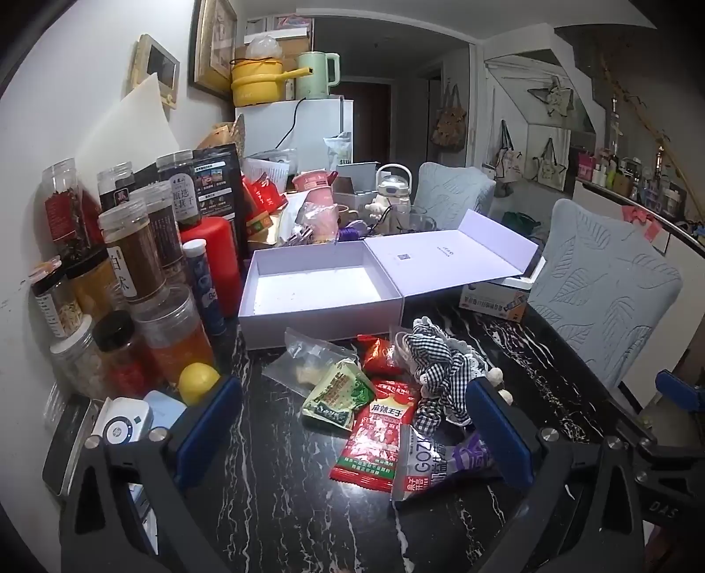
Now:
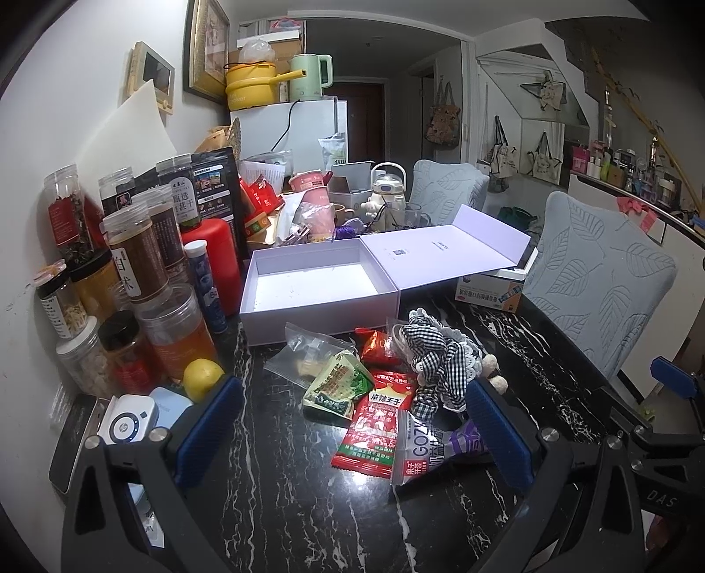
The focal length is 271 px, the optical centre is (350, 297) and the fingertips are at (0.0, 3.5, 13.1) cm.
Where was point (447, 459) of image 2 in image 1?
[449, 476]
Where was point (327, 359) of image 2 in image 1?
[328, 367]
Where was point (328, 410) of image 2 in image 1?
[327, 420]
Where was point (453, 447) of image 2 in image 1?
[456, 463]
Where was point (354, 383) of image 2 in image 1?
[355, 393]
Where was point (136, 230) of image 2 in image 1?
[133, 228]
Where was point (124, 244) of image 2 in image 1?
[120, 242]
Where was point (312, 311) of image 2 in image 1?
[313, 316]
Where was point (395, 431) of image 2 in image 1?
[396, 444]
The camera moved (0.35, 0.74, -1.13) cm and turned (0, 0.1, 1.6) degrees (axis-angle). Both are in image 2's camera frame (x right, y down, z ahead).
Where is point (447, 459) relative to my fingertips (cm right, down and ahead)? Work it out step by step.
Match in image 1: (449, 476)
Lens distortion: too large to triangulate
Estimated depth ≈ 18.4 cm
Right of the camera ≈ 8.0 cm
Down from the camera ≈ 13.4 cm
From the fingertips = (right, down, depth) - fingertips = (8.0, 13.4, 18.4) - (0.0, 3.5, 13.1) = (8.0, 9.9, 5.3) cm
Is that point where the fingertips would close? no
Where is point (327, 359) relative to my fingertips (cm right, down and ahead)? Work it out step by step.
Match in image 1: (328, 367)
Lens distortion: small
Without the rotation = (328, 367) rotated by (0, -0.1, -1.6) degrees = (329, 368)
Parallax in y = 368 - 359 = 9 px, too small to triangulate
Estimated depth ≈ 30.0 cm
Right of the camera = (x - centre x) × depth / focal length = (327 - 350) × 30.0 / 271 = -2.5 cm
Down from the camera = (y - centre y) × depth / focal length = (359 - 297) × 30.0 / 271 = 6.9 cm
From the fingertips = (right, down, depth) - fingertips = (-2.5, 6.9, 30.0) - (0.0, 3.5, 13.1) = (-2.5, 3.4, 16.9) cm
Is that point where the fingertips would close? no
